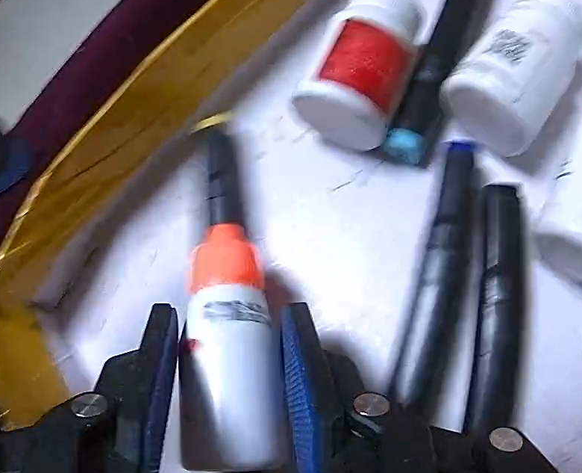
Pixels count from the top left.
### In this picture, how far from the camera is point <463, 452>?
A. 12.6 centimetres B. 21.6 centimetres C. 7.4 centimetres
C

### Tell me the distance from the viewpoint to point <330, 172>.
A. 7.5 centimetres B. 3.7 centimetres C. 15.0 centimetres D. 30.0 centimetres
C

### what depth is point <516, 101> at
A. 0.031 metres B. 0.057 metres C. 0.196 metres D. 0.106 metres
D

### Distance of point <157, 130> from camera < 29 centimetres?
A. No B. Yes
B

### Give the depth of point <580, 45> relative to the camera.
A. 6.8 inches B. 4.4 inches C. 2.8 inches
B

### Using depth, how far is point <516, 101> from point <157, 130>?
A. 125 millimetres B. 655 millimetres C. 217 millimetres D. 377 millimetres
A

